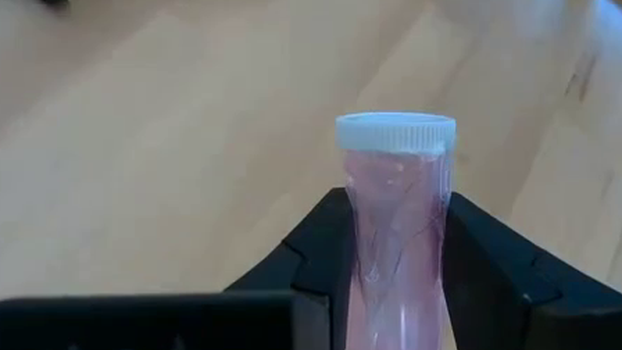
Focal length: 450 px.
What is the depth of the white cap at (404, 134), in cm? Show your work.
Real span ≈ 2.6 cm
Edge pixels: (336, 134), (456, 134)
Span in pixels = 456 - 336 = 120 px
Distance from the camera = focal length * real span / span in pixels = 450 * 2.6 / 120 = 9.8 cm
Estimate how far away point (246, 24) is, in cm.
32.2
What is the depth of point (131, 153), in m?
0.266
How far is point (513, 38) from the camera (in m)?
0.402
